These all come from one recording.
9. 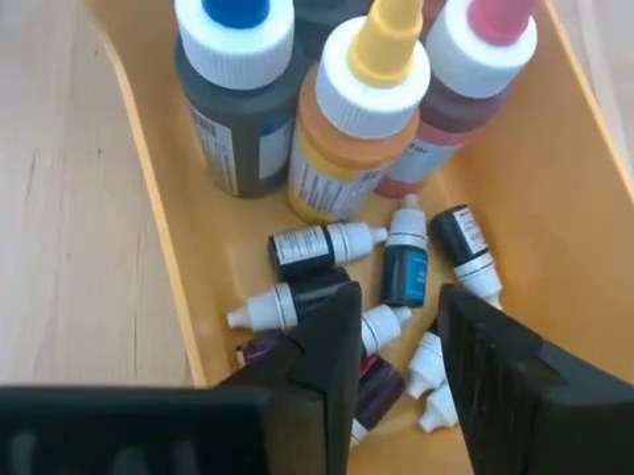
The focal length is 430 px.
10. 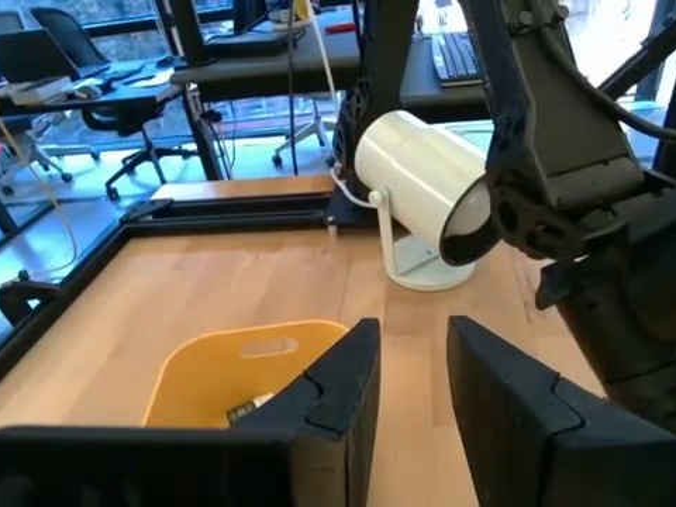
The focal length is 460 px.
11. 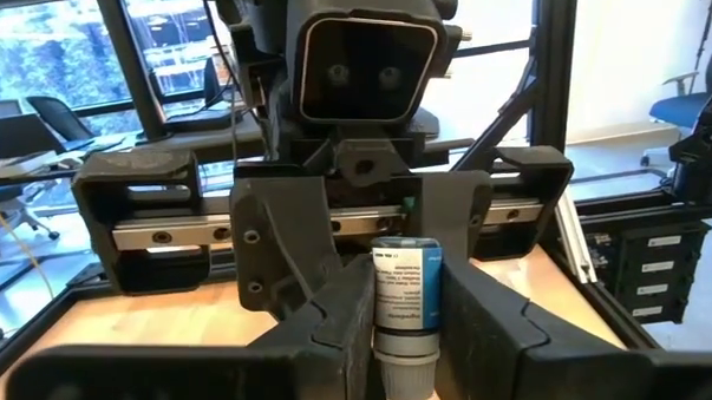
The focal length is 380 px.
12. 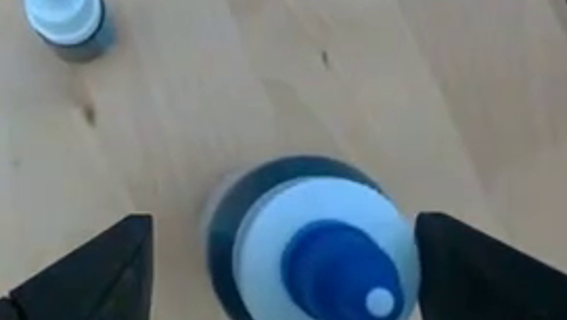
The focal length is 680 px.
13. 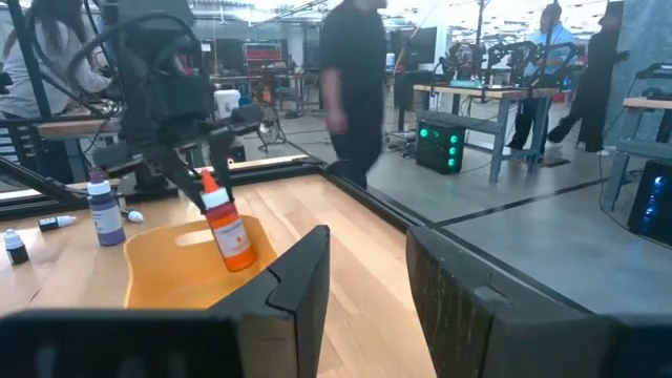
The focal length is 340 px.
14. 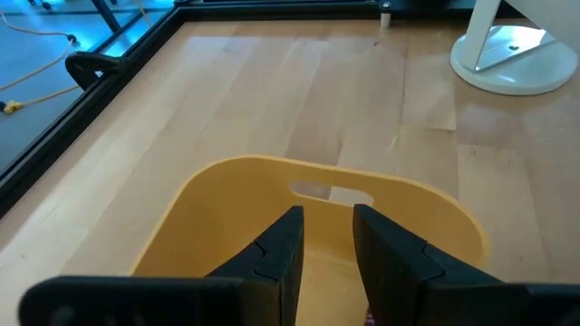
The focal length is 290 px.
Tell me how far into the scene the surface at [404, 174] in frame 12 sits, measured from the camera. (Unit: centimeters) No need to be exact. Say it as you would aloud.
twenty-one centimetres
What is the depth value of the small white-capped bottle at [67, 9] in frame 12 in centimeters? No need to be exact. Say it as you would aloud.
sixteen centimetres
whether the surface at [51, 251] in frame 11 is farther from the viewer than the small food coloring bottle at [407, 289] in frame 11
yes
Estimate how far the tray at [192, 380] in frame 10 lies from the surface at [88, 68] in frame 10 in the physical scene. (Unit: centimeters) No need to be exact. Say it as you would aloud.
two hundred seventy-nine centimetres
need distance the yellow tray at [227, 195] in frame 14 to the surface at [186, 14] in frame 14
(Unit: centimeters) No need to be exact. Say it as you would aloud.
forty-two centimetres
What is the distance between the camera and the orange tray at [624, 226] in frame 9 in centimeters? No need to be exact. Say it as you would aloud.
thirteen centimetres
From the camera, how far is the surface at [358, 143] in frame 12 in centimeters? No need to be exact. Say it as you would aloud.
twenty-one centimetres
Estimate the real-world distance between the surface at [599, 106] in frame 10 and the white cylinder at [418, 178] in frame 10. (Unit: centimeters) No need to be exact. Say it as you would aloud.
twenty-one centimetres
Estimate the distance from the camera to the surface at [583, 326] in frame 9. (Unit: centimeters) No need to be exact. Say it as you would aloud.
fifteen centimetres
